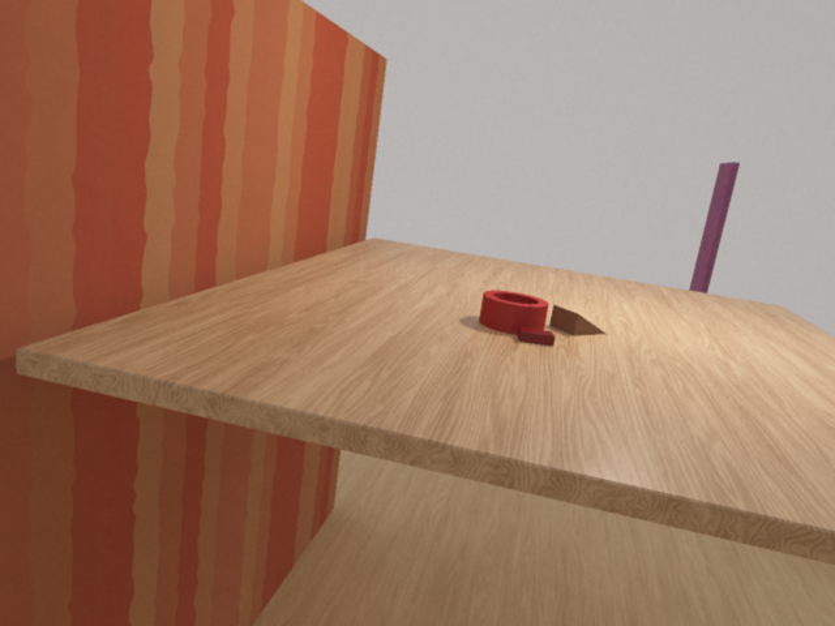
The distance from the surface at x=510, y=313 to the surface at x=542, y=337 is 6.6cm.
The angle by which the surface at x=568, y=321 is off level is 90°.
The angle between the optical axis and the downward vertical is 76°.
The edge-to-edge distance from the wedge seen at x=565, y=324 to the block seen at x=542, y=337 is 7.7cm.
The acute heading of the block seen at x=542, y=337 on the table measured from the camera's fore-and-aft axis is 89°.
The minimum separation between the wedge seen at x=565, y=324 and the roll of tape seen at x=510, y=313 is 2.8cm.
